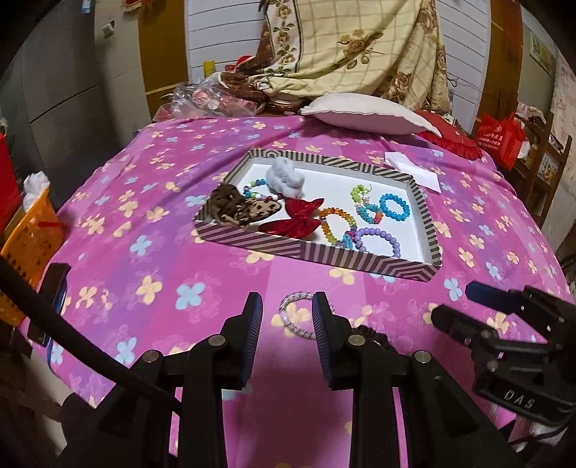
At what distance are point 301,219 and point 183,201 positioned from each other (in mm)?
219

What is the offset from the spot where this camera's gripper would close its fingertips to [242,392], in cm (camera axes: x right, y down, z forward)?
(-4.3, 10.7, 4.0)

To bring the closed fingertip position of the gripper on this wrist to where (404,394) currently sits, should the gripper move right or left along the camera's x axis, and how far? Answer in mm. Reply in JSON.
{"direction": "right", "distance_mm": 44}

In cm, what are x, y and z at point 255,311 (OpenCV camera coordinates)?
(-1.6, 3.4, 10.4)

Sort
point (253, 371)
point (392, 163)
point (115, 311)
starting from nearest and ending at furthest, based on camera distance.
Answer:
point (253, 371), point (115, 311), point (392, 163)

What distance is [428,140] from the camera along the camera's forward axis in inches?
24.98

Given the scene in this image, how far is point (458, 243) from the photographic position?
0.304 metres

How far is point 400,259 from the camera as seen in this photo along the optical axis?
0.233m

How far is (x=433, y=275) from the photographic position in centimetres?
24.0

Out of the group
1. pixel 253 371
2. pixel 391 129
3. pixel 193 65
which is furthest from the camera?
pixel 193 65

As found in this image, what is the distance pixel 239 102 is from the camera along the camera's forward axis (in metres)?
0.771

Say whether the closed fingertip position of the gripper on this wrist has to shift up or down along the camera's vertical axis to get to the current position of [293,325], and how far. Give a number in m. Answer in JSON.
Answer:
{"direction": "down", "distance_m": 0.051}

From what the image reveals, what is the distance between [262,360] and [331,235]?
0.184 metres

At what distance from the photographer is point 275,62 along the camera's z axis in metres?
0.804

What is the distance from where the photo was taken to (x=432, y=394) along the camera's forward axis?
4.6cm

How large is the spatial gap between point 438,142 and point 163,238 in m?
0.877

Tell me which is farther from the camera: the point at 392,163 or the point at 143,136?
the point at 143,136

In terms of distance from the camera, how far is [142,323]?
0.208 meters

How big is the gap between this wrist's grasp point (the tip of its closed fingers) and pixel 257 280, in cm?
13.3

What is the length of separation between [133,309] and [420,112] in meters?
1.115

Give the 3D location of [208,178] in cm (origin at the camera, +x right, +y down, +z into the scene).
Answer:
(-15.9, -12.7, 40.9)

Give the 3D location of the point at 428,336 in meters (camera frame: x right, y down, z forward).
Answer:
(0.163, 0.110, 0.204)

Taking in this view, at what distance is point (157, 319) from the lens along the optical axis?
0.214m

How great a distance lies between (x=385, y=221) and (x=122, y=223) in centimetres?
44.6

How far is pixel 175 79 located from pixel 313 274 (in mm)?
1375

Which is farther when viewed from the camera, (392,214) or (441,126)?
(441,126)

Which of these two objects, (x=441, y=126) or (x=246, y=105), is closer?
(x=441, y=126)
